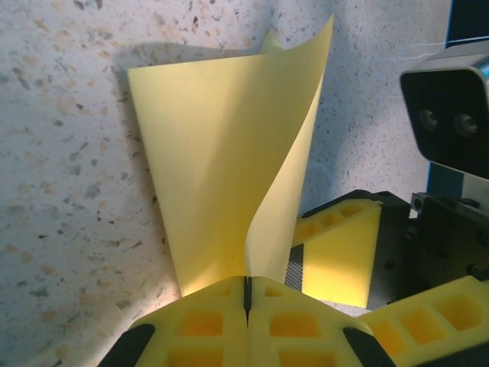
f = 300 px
What lateral correction lines the TCP up with the yellow paper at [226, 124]? I need it in cm. Positive means right.
=> -0.8
How far is the yellow paper beyond where the jaws currently end, along the gripper axis? I need it in cm.
=> 3.3
